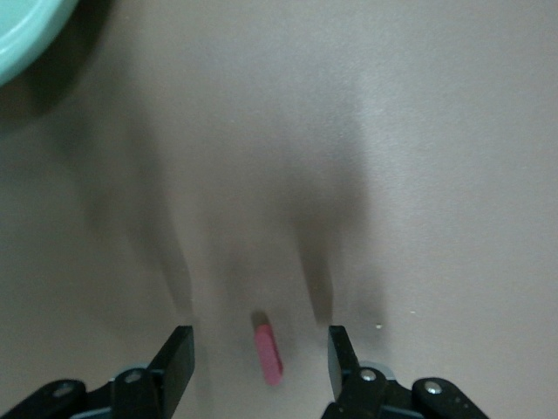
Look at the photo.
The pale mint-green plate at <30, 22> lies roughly 16.1 centimeters from the fingertips.
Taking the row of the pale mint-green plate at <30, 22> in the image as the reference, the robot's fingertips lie below it.
